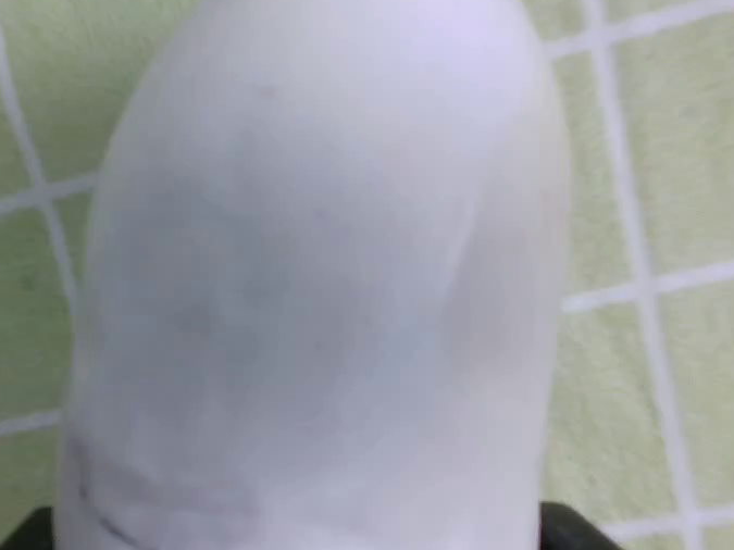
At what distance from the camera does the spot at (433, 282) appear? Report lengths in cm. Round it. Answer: 9 centimetres.
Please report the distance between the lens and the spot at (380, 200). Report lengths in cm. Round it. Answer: 9 centimetres.
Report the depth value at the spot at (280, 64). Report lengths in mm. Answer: 92 millimetres.
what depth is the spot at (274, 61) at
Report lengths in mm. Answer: 92 millimetres.
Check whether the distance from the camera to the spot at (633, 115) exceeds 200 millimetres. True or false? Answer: False.
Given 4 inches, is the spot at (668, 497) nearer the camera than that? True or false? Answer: False.
